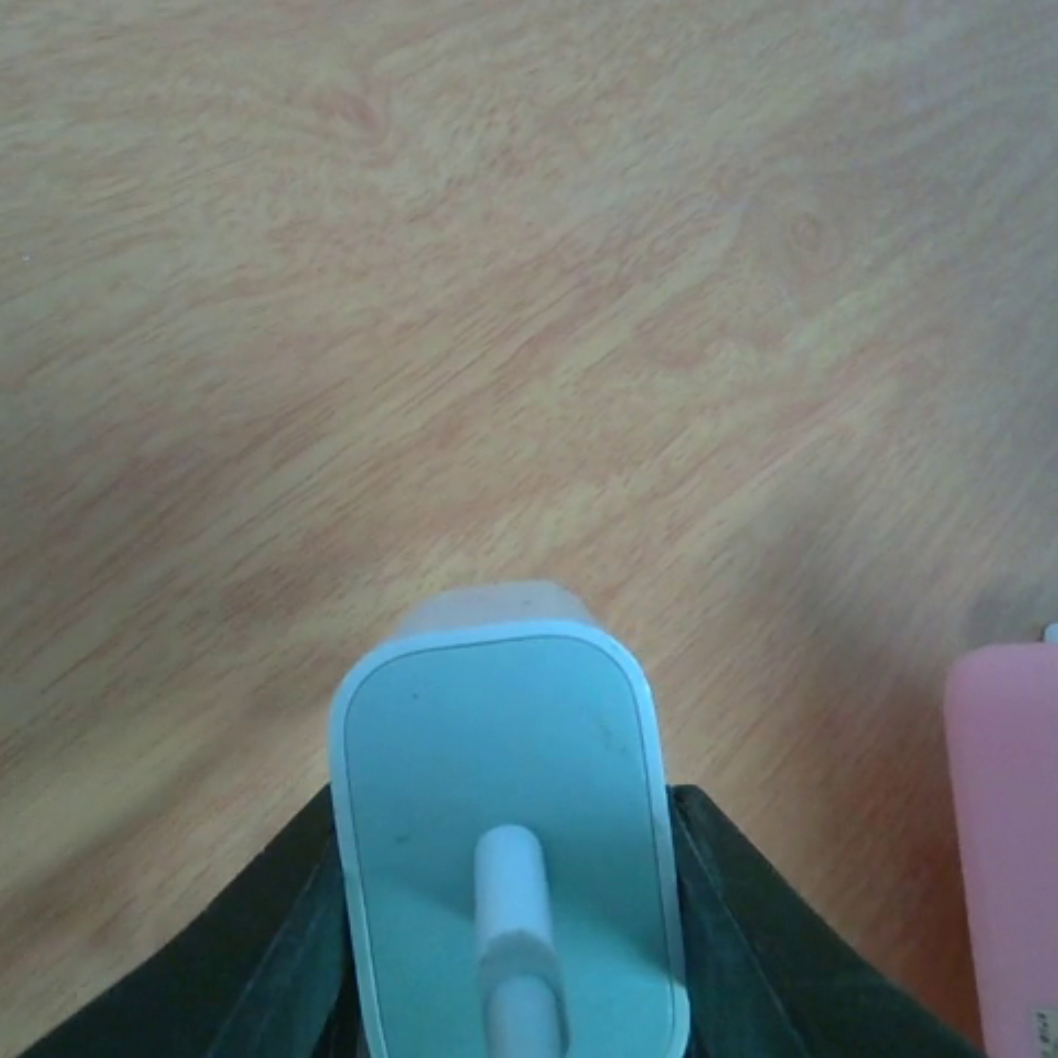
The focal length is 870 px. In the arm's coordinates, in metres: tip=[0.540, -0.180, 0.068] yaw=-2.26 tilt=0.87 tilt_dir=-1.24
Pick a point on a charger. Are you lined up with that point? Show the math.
Charger: pixel (497, 772)
Where the gripper would land if lowered vertically: (516, 828)
Gap right in the picture ≈ -0.014 m
Gap up in the picture ≈ 0.007 m
Picture right, in the arm's axes = (cos(yaw), sin(yaw)) = (cos(-2.26), sin(-2.26)) = (-0.636, -0.772)
Picture up, in the arm's axes = (-sin(yaw), cos(yaw)) = (0.772, -0.636)
Move = gap right · picture right + gap up · picture up = -0.014 · (-0.636, -0.772) + 0.007 · (0.772, -0.636) = (0.014, 0.006) m
Target = tip + move = (0.540, -0.180) + (0.014, 0.006) = (0.554, -0.174) m
Distance to move = √(0.014² + 0.006²) = 0.015 m
Lined up (within 0.02 m)? 0.015 < 0.02, so yes
